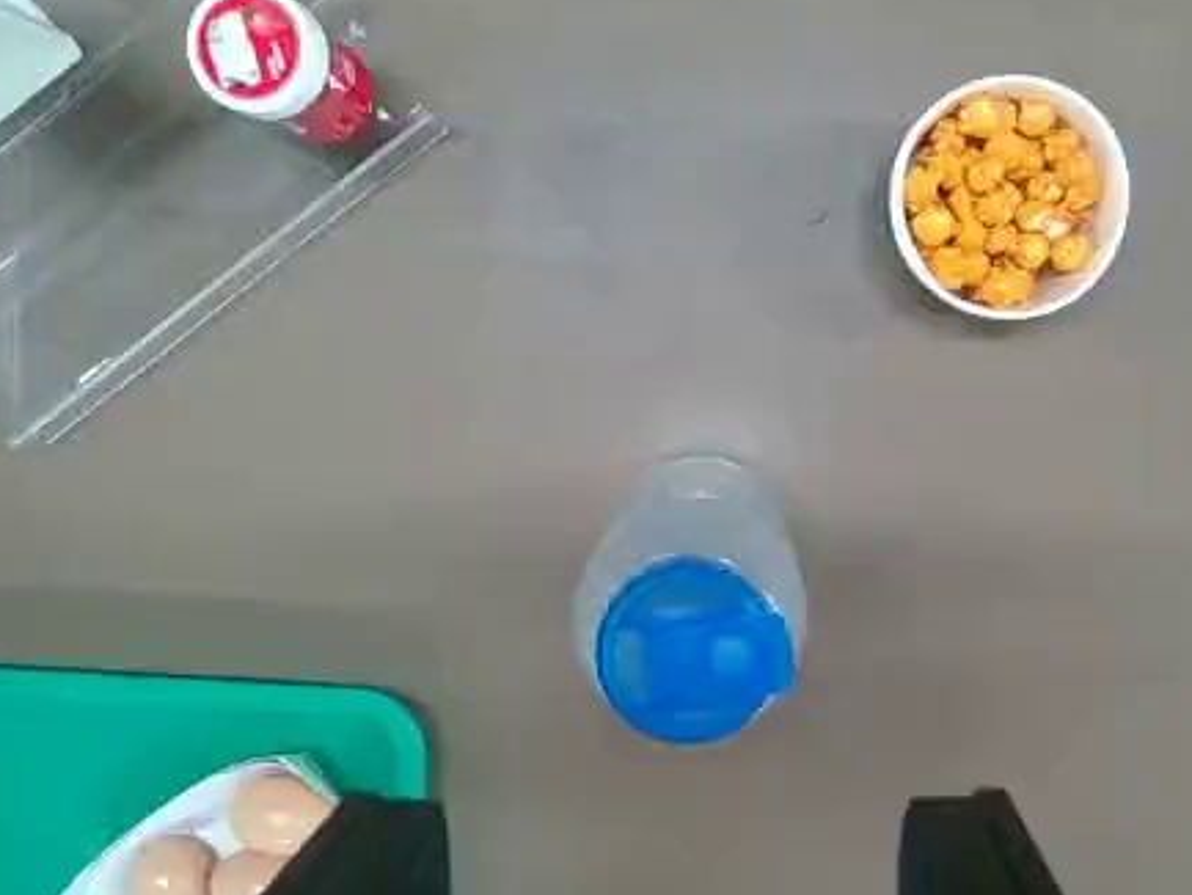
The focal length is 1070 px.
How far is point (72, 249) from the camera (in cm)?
57.2
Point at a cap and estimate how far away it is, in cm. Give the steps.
Location: (695, 651)
Edges: (625, 719), (756, 588)
Size in pixels = √((756 - 625)² + (719 - 588)²) = 185 px
True size ≈ 6.3 cm
Distance = focal length · true size / size in pixels = 1070 · 6.3 / 185 = 36.4 cm
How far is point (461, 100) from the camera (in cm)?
56.7
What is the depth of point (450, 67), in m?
0.565
